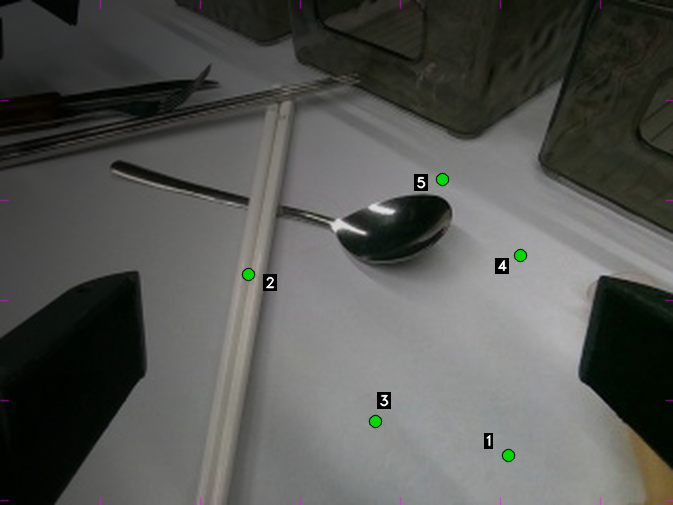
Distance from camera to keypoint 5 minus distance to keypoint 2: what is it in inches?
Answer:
1.2 in
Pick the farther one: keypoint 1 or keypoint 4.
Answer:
keypoint 4
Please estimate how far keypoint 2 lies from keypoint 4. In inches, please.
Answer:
4.3 in
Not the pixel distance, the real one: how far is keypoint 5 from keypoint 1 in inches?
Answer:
4.9 in
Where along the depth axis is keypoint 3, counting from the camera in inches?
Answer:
5.7 in
